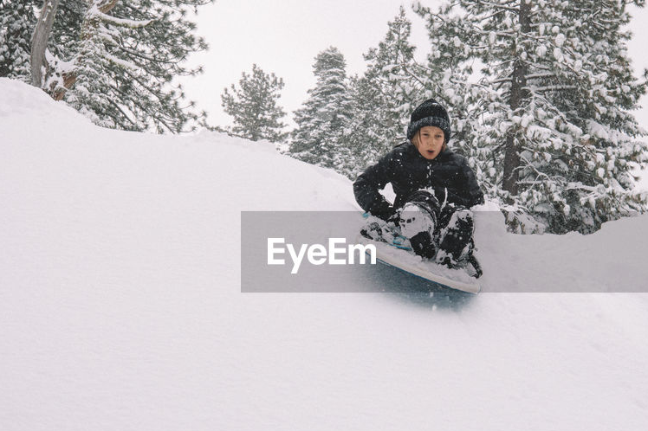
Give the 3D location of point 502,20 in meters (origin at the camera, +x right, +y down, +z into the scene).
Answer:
(4.53, -4.92, 13.06)

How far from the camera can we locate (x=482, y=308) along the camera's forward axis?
4736mm

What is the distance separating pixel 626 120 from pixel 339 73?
17.6 meters

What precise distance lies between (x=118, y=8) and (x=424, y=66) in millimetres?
8794

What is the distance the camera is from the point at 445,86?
12284 millimetres

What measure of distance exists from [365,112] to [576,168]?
53.9 ft

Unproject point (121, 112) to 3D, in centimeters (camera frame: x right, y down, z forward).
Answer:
(-547, -280, 1590)

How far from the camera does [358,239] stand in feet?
16.3

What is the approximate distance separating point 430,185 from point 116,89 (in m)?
12.7

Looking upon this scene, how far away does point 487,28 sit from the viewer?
505 inches

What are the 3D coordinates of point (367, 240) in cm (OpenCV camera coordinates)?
(41, 22, 473)

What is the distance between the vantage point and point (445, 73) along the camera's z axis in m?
12.4

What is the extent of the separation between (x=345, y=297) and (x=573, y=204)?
10.9 m

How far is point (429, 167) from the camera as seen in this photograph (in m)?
4.92

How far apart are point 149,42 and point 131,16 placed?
781 millimetres

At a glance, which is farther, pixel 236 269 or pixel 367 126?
pixel 367 126

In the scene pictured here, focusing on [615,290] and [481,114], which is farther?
[481,114]

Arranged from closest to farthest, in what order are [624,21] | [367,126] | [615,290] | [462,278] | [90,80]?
1. [462,278]
2. [615,290]
3. [624,21]
4. [90,80]
5. [367,126]

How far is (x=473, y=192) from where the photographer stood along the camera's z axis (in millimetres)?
4843

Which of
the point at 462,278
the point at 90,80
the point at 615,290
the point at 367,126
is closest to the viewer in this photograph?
the point at 462,278

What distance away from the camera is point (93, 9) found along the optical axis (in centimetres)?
1442

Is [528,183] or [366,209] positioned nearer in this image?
[366,209]

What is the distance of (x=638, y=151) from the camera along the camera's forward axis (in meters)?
12.1
